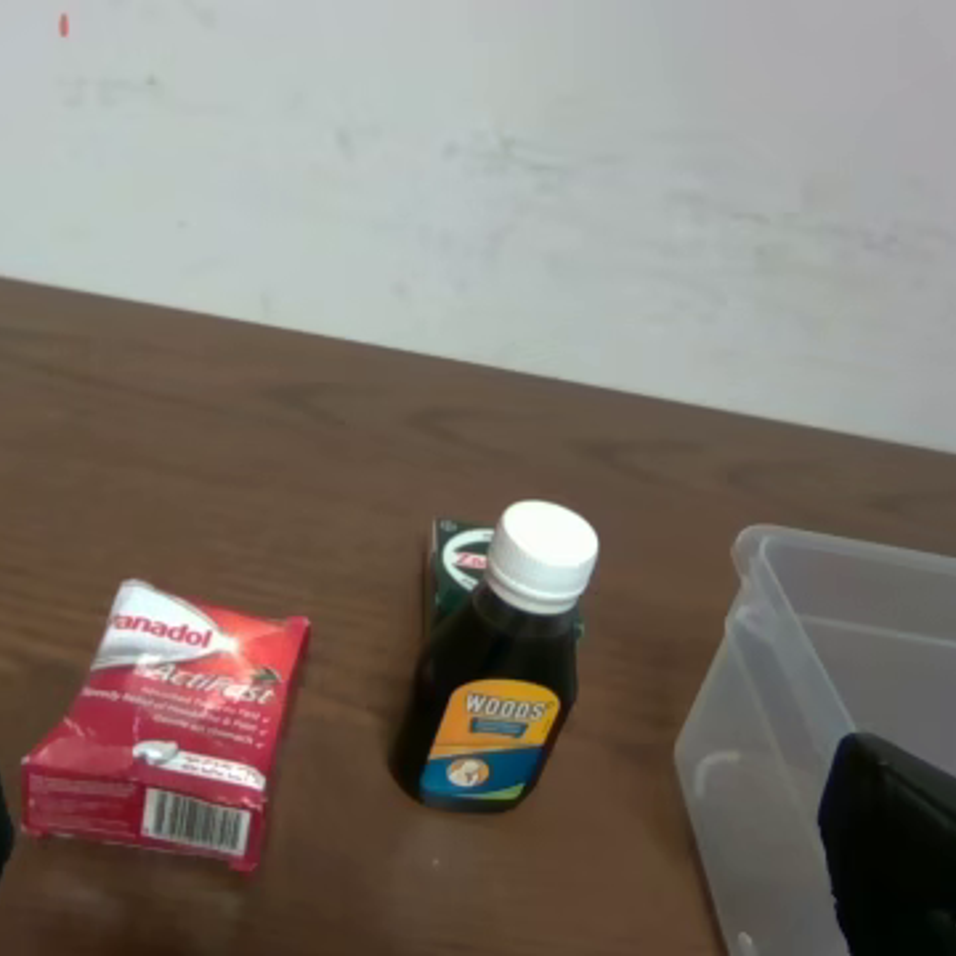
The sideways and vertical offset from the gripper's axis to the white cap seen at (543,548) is 4.3 cm to the right and 5.3 cm down.
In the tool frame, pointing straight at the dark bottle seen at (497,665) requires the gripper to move down.
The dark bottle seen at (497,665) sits 16.8 cm from the gripper's fingertips.
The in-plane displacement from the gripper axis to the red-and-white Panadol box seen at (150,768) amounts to 6.9 cm to the left and 11.0 cm down.
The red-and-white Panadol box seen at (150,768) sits 17.2 cm from the gripper's fingertips.
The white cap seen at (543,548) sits 15.7 cm from the gripper's fingertips.
